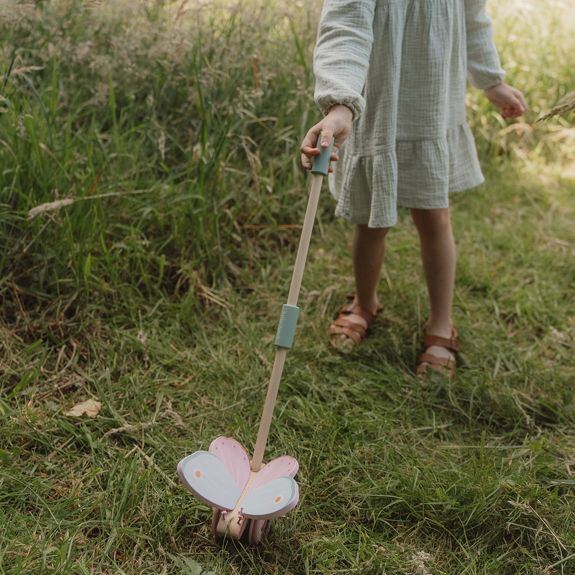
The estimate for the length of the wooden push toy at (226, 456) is 557mm.
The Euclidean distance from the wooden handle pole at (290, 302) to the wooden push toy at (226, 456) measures 243mm.
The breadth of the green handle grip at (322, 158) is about 23mm.
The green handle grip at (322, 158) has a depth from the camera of 1145mm.
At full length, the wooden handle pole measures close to 427mm.
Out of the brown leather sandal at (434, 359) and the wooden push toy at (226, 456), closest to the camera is the wooden push toy.
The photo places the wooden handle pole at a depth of 1167mm.
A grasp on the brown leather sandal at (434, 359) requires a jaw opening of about 68mm.
